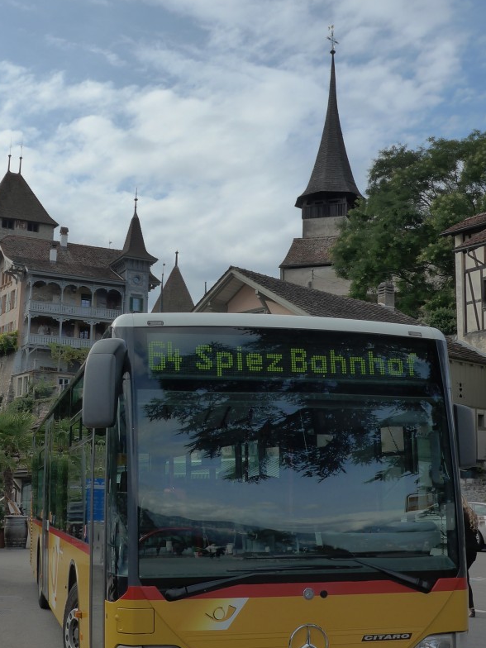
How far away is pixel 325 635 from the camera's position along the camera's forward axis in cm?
604

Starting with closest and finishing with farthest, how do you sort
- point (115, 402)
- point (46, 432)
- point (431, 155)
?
point (115, 402)
point (46, 432)
point (431, 155)

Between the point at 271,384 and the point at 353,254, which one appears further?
the point at 353,254

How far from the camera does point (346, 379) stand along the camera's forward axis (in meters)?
6.62

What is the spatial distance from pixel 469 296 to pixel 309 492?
38864 millimetres

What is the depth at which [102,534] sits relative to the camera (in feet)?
20.8

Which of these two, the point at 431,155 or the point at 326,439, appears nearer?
the point at 326,439

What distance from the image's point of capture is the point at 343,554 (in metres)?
6.17

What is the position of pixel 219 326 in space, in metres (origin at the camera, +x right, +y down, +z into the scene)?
(-0.16, 0.01, 6.59)

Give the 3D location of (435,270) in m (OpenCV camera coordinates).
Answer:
(10.18, -2.82, 53.28)

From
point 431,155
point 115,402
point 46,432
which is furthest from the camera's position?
point 431,155

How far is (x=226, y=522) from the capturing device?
6045 mm

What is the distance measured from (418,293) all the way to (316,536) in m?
48.0

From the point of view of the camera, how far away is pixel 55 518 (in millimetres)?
10690

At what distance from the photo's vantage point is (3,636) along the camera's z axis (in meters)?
11.3

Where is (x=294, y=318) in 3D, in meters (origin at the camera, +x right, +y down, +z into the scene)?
(0.35, -0.04, 6.76)

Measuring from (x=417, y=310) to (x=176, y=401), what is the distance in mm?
47918

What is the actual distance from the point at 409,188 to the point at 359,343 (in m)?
49.3

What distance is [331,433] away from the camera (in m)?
6.42

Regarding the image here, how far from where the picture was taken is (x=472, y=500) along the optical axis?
36.0 meters

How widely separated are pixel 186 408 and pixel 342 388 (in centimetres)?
106

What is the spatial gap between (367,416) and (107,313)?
242 ft

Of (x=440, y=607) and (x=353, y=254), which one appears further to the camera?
(x=353, y=254)
